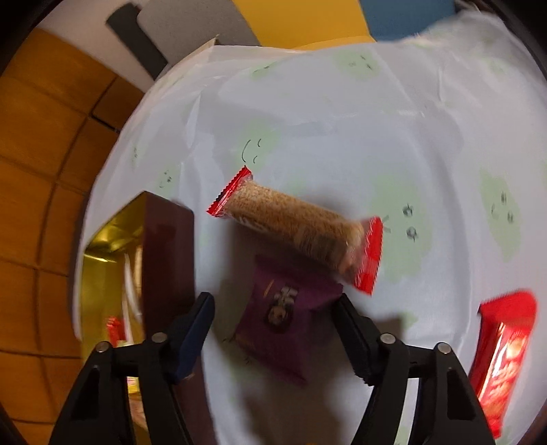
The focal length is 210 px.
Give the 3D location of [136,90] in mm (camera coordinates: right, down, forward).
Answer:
(-860, -941, 873)

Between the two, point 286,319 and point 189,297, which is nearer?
point 286,319

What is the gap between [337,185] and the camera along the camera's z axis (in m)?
0.129

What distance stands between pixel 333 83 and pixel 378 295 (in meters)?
0.185

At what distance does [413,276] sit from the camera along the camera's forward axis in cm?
9.7

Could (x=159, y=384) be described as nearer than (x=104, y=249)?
Yes

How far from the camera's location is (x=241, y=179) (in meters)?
0.142

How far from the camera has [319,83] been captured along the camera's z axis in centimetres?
15.8

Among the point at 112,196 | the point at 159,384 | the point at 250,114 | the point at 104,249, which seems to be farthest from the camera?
the point at 112,196

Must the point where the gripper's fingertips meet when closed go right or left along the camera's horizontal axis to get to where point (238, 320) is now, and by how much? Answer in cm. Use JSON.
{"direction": "left", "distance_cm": 2.4}

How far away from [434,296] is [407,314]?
0.065 feet

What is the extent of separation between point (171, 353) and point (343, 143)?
0.160 metres

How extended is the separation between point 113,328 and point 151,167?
23.2cm

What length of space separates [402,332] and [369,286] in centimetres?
3.7

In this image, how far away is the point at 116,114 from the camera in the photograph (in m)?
0.783

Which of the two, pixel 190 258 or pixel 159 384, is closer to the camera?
pixel 159 384

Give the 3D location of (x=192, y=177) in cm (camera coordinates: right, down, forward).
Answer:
(-7.8, -6.1, 19.3)

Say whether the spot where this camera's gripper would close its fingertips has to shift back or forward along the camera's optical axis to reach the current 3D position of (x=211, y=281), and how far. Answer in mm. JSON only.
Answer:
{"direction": "forward", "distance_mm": 23}

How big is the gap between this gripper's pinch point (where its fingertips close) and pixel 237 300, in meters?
0.027

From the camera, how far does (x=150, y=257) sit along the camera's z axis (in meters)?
0.128

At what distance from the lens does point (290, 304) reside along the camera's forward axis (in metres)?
0.099

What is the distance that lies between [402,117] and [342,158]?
65 mm

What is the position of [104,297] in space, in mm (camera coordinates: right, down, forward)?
(-277, 97, 258)

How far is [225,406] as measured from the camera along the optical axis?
4.76 inches

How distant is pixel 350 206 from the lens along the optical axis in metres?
0.122

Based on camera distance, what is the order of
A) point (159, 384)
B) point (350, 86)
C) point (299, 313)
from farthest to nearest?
point (350, 86)
point (299, 313)
point (159, 384)

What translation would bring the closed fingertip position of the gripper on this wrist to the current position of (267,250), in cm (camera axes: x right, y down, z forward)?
(-0.4, -2.9, 1.0)
